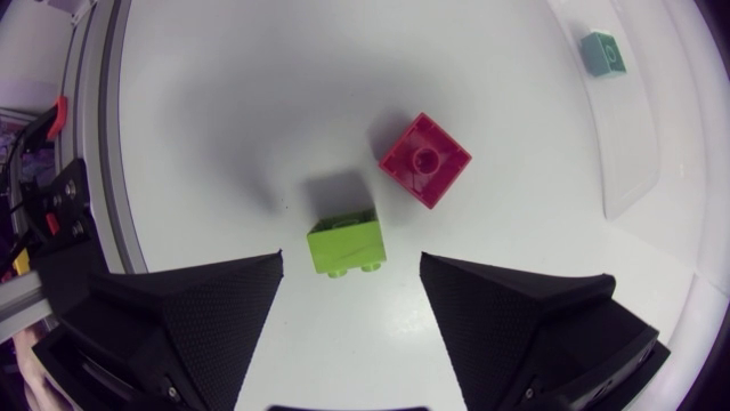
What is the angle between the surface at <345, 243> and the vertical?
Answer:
Approx. 89°.
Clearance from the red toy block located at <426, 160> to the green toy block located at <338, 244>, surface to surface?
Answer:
Approx. 2 centimetres.
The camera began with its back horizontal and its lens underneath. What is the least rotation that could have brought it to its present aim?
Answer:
Approx. 9°.
